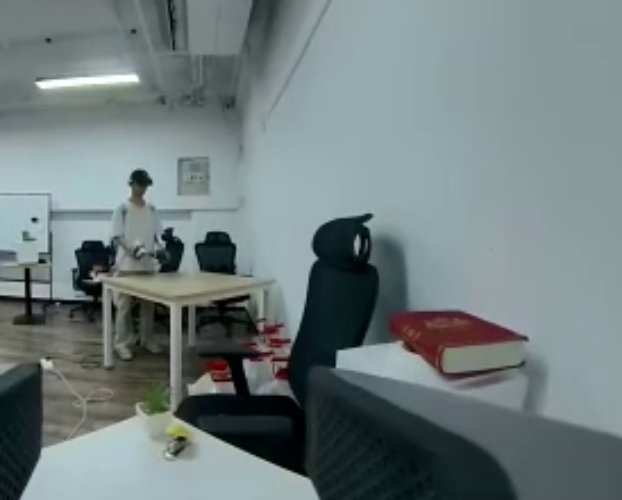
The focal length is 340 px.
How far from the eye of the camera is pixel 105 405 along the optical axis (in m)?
1.886

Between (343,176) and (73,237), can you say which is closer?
(343,176)

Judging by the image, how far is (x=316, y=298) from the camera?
1349 mm

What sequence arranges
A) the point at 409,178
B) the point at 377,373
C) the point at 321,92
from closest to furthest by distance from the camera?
the point at 377,373, the point at 409,178, the point at 321,92

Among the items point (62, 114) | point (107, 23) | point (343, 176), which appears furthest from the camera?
point (62, 114)

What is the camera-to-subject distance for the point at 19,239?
3.788 m

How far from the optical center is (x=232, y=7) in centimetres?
227.9

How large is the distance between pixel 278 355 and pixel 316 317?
2.393 feet

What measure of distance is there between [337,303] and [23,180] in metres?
5.182

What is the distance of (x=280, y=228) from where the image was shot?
274.2 cm

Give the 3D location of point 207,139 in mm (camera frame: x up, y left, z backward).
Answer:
(1649, 1466, -4795)

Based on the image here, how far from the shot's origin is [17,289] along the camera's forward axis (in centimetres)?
386.8

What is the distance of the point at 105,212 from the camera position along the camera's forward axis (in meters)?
4.351

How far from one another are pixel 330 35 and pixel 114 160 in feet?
13.450

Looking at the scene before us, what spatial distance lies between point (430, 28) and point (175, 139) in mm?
4521

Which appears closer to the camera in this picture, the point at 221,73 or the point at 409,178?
the point at 409,178

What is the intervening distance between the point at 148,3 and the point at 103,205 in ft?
9.849

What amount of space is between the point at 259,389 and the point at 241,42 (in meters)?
2.849

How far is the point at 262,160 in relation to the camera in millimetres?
3386

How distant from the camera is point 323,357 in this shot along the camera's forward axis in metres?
1.143

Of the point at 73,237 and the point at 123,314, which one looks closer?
the point at 123,314

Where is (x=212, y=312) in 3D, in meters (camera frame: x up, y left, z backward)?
(-0.834, 1.230, -4.342)

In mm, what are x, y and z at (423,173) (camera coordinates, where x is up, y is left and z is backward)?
(208, -328, -1025)
